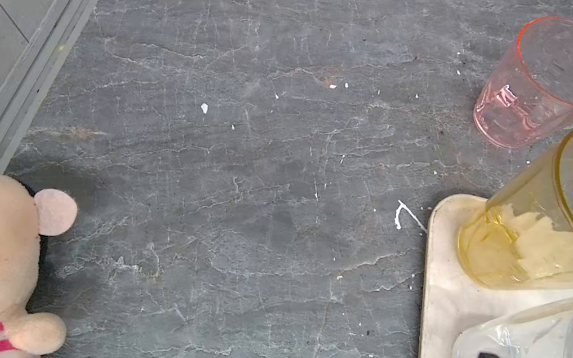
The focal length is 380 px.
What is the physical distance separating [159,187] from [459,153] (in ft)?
0.922

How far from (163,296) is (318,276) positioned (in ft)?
0.407

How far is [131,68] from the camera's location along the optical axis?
0.373 meters

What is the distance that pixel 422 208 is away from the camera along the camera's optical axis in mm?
339

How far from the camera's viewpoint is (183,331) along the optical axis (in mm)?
292

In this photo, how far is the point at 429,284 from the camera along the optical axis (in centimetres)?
31.1

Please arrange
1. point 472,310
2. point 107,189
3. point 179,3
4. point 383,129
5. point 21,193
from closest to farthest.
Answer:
1. point 21,193
2. point 472,310
3. point 107,189
4. point 383,129
5. point 179,3

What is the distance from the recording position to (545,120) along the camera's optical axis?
0.308m

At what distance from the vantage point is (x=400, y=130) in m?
0.366

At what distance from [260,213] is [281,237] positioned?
2.7 cm

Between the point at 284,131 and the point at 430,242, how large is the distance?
159 mm

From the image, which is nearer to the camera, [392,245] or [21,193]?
[21,193]

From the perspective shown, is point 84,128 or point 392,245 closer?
point 392,245

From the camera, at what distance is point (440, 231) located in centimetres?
32.7

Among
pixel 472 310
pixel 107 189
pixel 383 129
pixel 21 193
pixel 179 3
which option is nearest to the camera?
pixel 21 193

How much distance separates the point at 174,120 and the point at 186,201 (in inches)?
3.00

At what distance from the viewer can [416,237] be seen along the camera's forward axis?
330 millimetres

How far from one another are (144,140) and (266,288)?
0.167m

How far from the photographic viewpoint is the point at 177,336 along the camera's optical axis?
291 millimetres

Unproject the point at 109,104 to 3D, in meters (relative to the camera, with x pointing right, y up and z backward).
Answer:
(-0.168, 0.066, -0.357)

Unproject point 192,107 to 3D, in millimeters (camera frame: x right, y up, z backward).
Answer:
(-89, 64, -361)

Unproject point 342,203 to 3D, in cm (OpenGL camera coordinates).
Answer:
(5.0, -2.0, -33.7)

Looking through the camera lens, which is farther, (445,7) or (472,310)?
(445,7)
